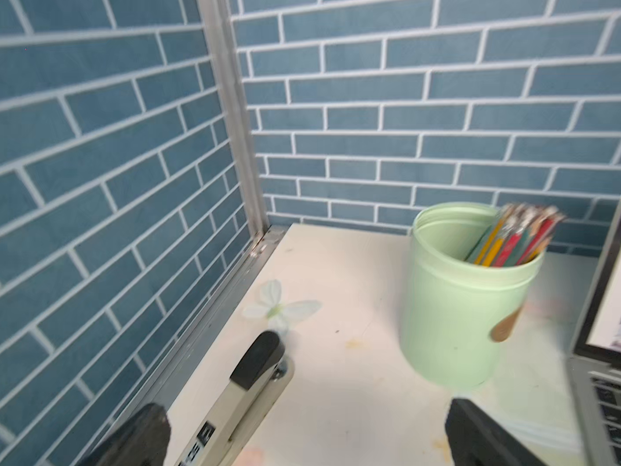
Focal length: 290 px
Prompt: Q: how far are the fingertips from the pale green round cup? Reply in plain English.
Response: The fingertips are 20.9 cm from the pale green round cup.

